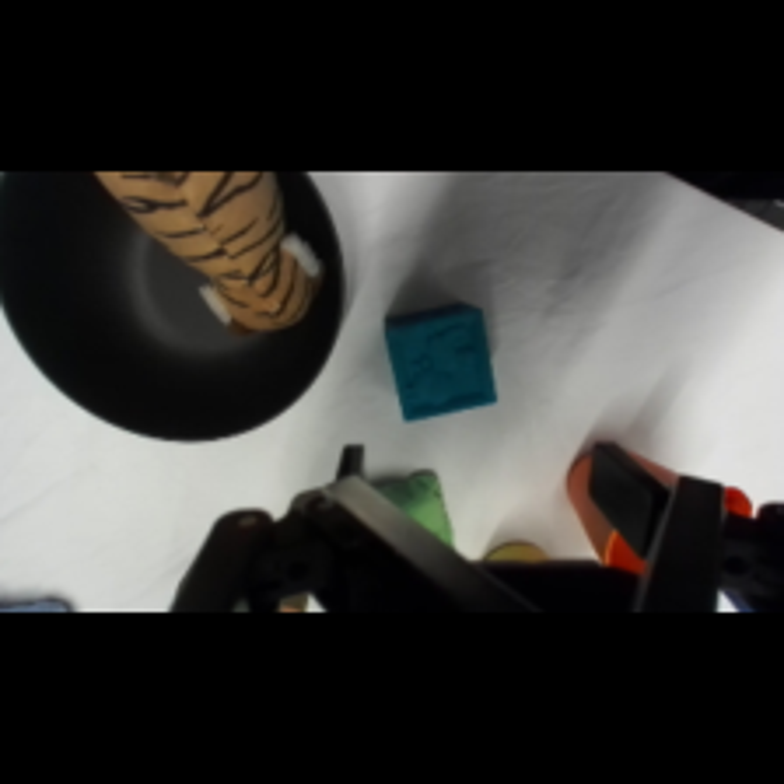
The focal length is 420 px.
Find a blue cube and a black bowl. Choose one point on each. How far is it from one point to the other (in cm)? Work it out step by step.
Blue cube: at (442, 365), depth ≈ 24.3 cm
Black bowl: at (120, 323), depth ≈ 26.7 cm
Gap in the image plane ≈ 20.2 cm
Depth gap = 26.7 - 24.3 = 2.4 cm
Distance = √(gap in the image plane² + depth gap²) = √(20.2² + 2.4²) = 20.3 cm
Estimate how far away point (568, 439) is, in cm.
30.9
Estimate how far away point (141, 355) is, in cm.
27.0
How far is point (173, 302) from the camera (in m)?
0.276
